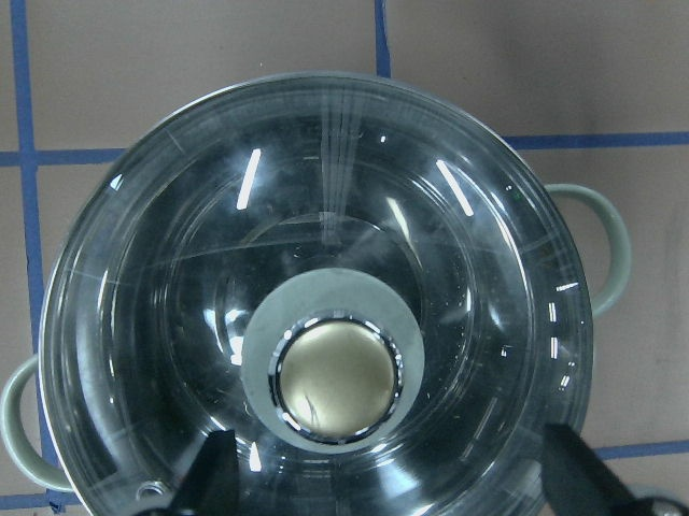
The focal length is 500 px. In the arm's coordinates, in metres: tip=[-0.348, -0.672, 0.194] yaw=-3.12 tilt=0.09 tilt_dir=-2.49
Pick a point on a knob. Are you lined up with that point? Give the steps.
Knob: at (336, 375)
Where the gripper would land: (384, 433)
Gap right in the image ≈ -0.016 m
Gap up in the image ≈ 0.020 m
Image right, in the arm's axes = (cos(yaw), sin(yaw)) = (cos(-3.12), sin(-3.12)) = (-1.000, -0.022)
Image up, in the arm's axes = (-sin(yaw), cos(yaw)) = (0.022, -1.000)
Move = gap right × image right + gap up × image up = -0.016 × (-1.000, -0.022) + 0.020 × (0.022, -1.000) = (0.016, -0.020) m
New position = tip + move = (-0.348, -0.672) + (0.016, -0.020) = (-0.332, -0.692) m
Distance to move = √(0.016² + (-0.020)²) = 0.026 m
Lined up (within 0.02 m)? 0.026 ≥ 0.02, so no
